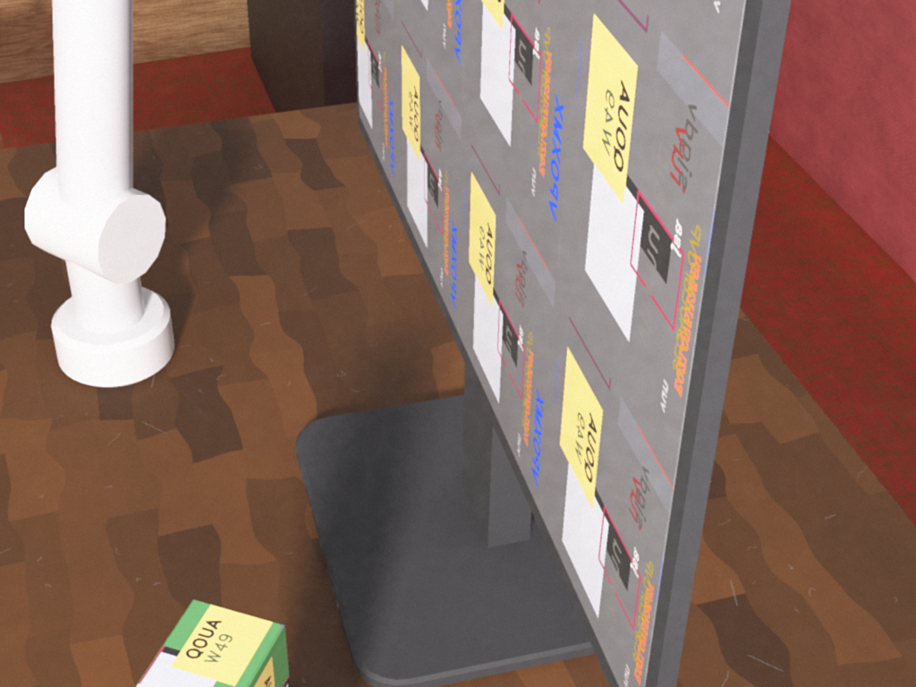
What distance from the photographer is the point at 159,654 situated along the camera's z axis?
500 millimetres

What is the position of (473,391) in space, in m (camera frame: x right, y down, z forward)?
(0.009, 0.026, 0.784)

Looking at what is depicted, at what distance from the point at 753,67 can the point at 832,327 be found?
2.124 meters

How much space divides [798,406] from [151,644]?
0.439 m

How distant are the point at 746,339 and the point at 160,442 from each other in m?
0.404

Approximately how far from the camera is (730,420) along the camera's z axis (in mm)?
915

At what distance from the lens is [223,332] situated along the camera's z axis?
3.224 ft

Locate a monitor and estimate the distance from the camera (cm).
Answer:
(561, 324), 57.1 cm

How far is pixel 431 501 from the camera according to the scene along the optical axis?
0.837 metres

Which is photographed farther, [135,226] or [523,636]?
[135,226]

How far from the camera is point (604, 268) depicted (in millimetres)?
510

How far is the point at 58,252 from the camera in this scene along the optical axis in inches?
34.94

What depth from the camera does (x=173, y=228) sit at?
108.7cm

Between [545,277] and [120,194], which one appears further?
[120,194]

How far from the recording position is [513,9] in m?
0.570

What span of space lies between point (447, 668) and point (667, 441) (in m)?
0.306

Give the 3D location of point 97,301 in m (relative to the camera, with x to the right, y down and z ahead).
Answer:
(-0.230, -0.027, 0.906)
